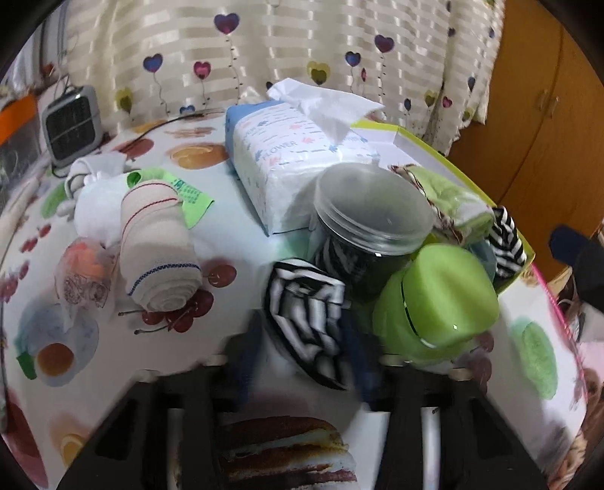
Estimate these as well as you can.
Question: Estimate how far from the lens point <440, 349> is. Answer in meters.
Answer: Looks like 0.085 m.

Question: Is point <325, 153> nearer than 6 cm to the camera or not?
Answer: no

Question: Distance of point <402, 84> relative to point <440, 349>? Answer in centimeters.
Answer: About 82.8 cm, straight-line.

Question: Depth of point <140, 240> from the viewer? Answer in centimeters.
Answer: The camera is 10.1 cm from point <140, 240>.

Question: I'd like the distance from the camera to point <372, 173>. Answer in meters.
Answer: Approximately 0.133 m.

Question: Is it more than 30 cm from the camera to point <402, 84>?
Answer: yes

